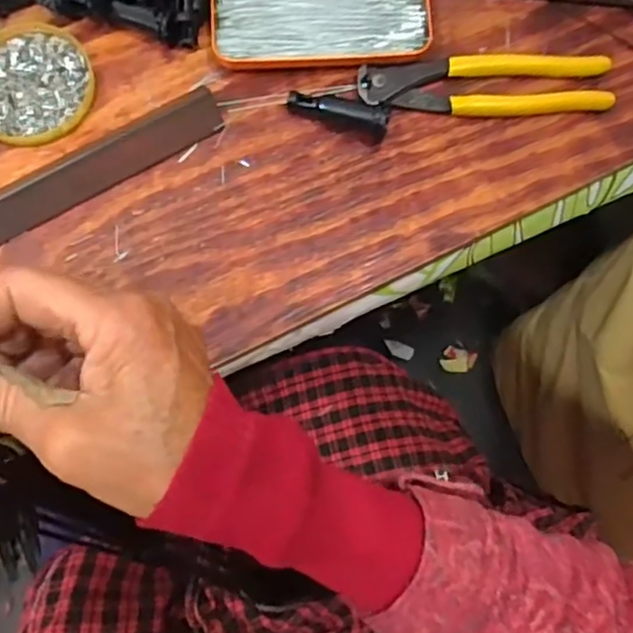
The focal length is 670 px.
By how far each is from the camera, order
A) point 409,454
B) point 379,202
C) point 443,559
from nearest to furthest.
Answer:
point 443,559 < point 379,202 < point 409,454

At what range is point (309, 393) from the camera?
1.742 feet

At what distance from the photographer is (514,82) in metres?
0.454

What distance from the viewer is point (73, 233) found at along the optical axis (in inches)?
16.53

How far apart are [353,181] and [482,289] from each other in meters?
0.777

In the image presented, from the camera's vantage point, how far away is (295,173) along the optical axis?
1.416ft

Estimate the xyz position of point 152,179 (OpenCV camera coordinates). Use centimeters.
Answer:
(-10.7, -8.9, 42.8)

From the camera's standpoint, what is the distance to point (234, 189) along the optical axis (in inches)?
16.84

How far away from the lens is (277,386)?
0.540 metres

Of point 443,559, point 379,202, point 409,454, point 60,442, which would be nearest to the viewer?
point 60,442

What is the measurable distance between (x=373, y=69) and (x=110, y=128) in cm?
17.9

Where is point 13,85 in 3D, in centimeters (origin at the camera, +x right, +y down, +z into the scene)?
(-20.2, -15.5, 43.8)

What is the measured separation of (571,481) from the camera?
39.07 inches

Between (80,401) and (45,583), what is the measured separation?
278mm

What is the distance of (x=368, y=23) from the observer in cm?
44.0

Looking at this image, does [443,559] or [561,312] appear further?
[561,312]

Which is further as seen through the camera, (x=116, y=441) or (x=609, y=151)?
(x=609, y=151)

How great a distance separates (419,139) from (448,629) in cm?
29.2

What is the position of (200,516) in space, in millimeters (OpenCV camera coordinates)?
(-42, 72, 243)

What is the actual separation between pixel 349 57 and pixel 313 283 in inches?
6.08

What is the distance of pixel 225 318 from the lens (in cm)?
41.0

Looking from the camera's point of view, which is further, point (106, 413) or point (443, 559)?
point (443, 559)

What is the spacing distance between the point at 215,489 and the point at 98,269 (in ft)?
0.721
